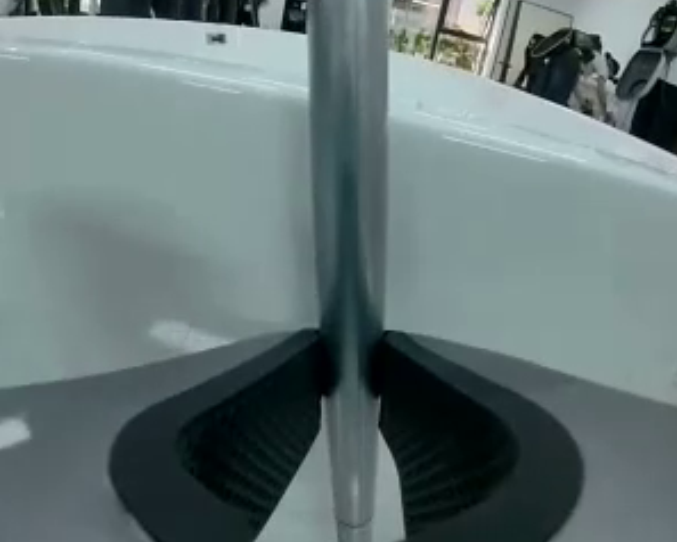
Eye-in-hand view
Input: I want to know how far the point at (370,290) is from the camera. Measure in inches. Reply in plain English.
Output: It's roughly 3.4 inches from the lens.
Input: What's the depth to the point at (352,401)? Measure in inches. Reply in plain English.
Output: Approximately 4.1 inches.
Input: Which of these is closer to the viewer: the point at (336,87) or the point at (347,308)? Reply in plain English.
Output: Should be the point at (336,87).
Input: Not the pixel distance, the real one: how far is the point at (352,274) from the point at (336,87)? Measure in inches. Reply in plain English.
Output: They're about 1.7 inches apart.
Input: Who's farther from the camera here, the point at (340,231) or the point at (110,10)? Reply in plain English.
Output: That would be the point at (110,10).
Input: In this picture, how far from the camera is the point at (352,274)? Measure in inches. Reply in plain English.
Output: The camera is 3.3 inches from the point at (352,274).
